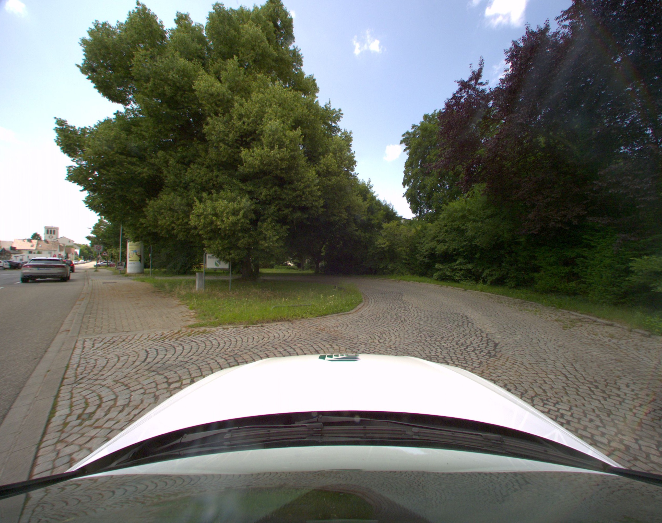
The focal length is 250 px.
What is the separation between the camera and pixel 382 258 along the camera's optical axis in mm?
22950

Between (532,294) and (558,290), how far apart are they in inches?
35.4

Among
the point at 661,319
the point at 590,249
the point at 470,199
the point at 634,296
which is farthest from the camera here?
the point at 470,199

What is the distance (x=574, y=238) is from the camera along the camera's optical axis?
362 inches

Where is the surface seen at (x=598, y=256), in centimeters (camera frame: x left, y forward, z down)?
(-838, 789, -12)

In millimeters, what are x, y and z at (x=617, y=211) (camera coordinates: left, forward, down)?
(-8205, 7199, -1389)

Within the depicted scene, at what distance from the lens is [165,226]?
1072cm

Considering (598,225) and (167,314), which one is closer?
(167,314)

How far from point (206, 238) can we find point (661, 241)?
15.2 meters

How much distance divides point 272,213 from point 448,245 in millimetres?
11140

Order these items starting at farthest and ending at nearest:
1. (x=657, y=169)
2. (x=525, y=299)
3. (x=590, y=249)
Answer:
(x=525, y=299) > (x=590, y=249) > (x=657, y=169)

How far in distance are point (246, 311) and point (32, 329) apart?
4.19 meters

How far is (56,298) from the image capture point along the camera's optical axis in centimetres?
898

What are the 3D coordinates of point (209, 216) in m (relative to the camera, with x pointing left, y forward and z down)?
(4.54, 8.93, -1.56)

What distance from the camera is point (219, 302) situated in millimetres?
7794

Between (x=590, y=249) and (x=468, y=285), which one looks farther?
(x=468, y=285)

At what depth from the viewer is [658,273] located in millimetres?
6827

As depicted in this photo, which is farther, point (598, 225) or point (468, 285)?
point (468, 285)

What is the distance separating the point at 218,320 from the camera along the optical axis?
19.9 ft

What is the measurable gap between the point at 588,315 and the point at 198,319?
10868 millimetres

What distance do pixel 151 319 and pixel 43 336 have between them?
1702mm

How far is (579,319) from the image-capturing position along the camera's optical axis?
23.0ft

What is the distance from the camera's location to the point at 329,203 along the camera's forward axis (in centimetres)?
1270
